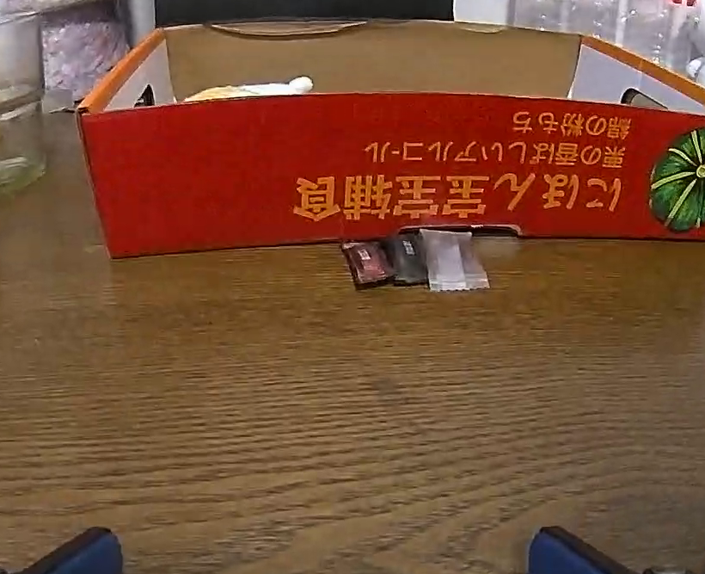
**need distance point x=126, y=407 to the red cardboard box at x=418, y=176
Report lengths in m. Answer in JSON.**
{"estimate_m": 0.155}

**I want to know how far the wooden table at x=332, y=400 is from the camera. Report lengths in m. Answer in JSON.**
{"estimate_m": 0.201}

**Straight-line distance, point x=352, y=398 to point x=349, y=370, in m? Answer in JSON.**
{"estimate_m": 0.014}

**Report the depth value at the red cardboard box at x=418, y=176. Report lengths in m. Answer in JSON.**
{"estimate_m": 0.276}

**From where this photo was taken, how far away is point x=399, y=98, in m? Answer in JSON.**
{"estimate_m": 0.254}

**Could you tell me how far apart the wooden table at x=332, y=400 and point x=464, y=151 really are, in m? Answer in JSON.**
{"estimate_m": 0.129}

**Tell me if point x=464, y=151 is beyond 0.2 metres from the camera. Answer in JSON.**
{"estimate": true}

